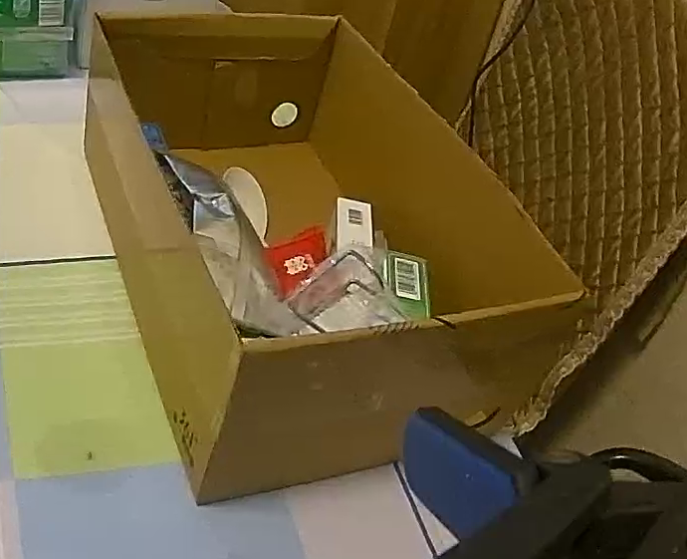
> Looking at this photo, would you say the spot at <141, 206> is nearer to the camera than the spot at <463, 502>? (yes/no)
no
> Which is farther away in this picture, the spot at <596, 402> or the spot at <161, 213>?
spot at <596, 402>
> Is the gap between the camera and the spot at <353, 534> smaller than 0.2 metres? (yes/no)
no
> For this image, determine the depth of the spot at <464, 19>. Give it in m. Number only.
1.104
